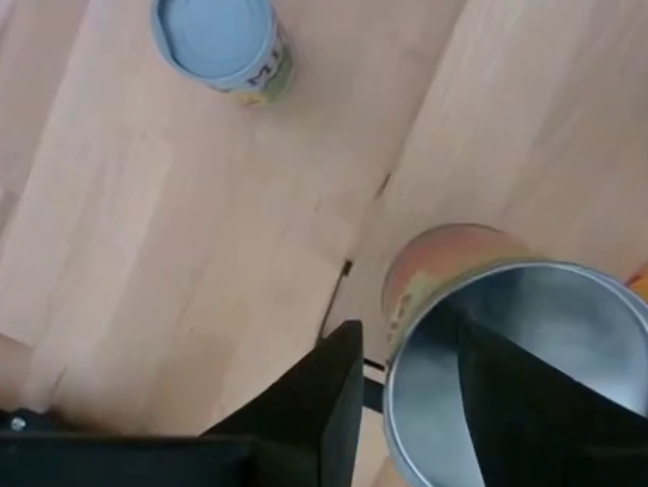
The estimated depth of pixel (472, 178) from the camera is 19.3 cm.
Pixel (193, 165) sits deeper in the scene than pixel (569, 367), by 23.8 cm.
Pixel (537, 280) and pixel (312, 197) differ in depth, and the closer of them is pixel (537, 280).
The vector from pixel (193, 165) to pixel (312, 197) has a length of 8.8 cm.
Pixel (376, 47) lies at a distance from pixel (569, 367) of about 27.5 cm.
